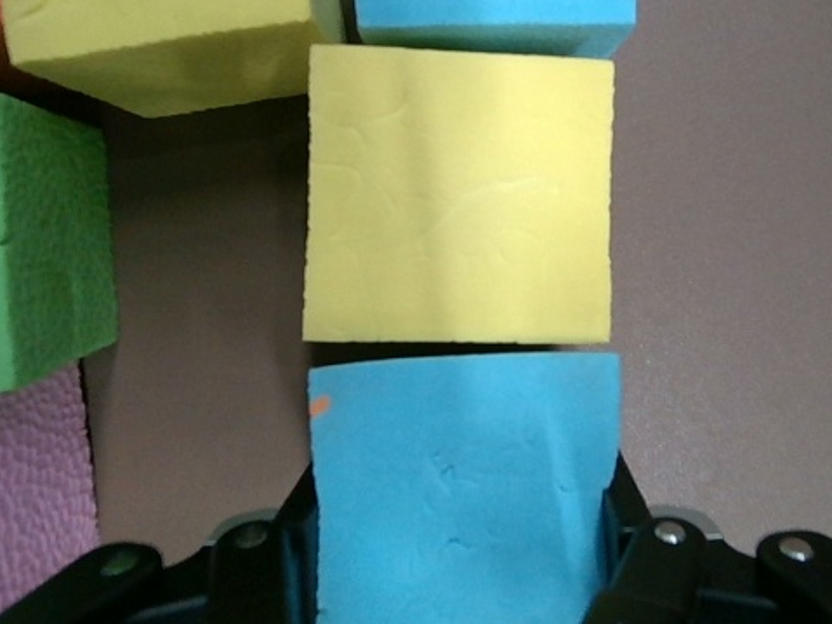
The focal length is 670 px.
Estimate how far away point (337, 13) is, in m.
0.179
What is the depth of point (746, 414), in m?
0.204
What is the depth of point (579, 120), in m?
0.139
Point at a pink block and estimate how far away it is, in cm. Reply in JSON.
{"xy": [23, 458], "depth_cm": 15.5}
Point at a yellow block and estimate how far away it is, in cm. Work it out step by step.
Location: (461, 193)
Edge pixels: (309, 192), (608, 196)
Span in pixels = √((608 − 309)² + (196 − 192)²) = 299 px
Real span ≈ 6.0 cm
Distance = focal length × real span / span in pixels = 670 × 6.0 / 299 = 13.4 cm
